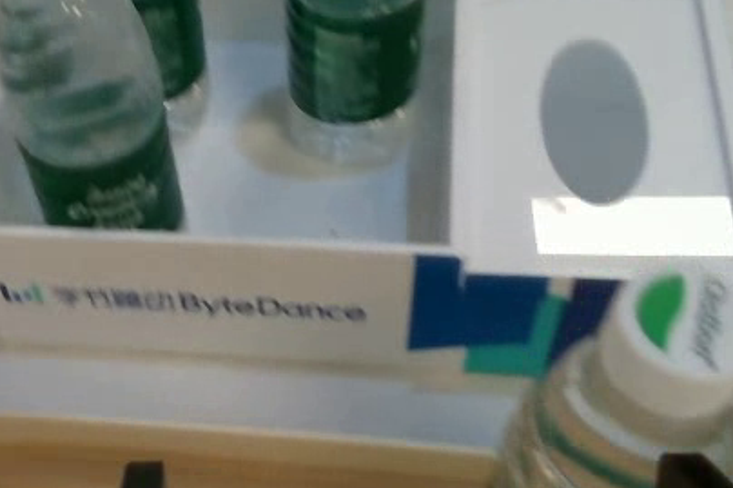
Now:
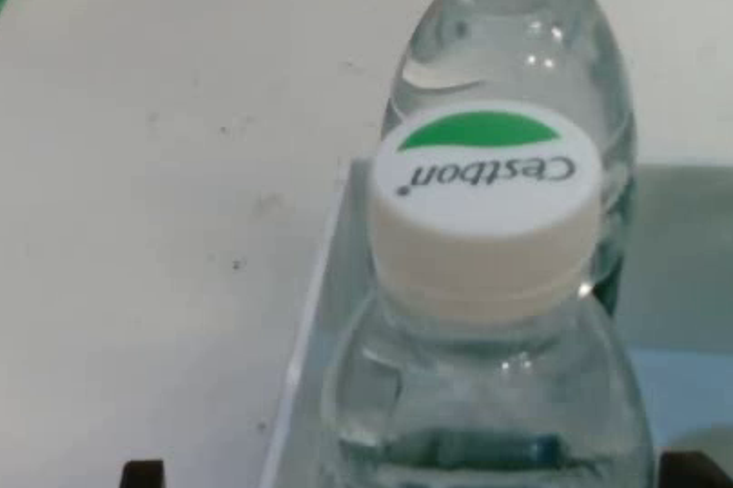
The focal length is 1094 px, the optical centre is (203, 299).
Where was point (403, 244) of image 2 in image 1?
out of view
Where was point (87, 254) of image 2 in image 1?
out of view
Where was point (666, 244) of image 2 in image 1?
out of view
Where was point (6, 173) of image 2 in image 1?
out of view
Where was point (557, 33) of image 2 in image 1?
out of view
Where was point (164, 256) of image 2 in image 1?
out of view
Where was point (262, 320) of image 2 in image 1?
hidden
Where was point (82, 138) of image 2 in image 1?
out of view
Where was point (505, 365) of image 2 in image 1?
out of view
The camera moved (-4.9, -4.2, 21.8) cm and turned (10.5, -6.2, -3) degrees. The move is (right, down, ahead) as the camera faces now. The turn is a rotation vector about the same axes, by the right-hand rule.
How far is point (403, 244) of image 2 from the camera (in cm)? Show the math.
Match in image 1: out of view, so can't triangulate
Estimated depth: about 15.2 cm
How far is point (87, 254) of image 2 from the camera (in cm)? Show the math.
Match in image 1: out of view, so can't triangulate
Estimated depth: about 44.7 cm
